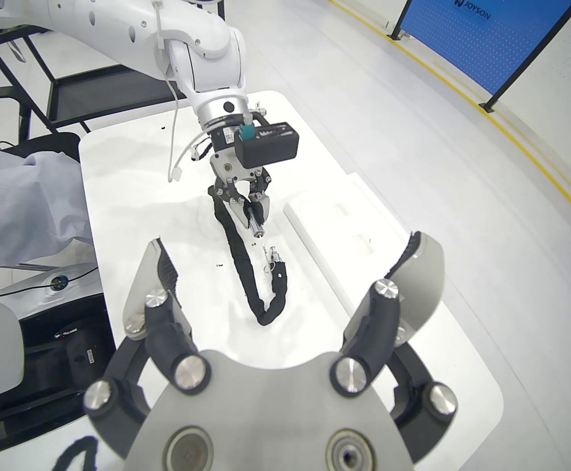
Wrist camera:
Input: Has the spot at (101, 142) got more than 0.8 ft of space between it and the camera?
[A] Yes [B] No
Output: [A] Yes
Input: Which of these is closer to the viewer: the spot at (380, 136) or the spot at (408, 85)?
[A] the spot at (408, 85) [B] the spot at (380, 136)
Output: [B] the spot at (380, 136)
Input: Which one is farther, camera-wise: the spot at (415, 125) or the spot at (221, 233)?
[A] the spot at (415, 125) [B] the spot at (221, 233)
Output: [A] the spot at (415, 125)
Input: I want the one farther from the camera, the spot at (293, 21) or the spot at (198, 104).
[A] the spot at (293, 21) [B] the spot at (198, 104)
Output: [A] the spot at (293, 21)
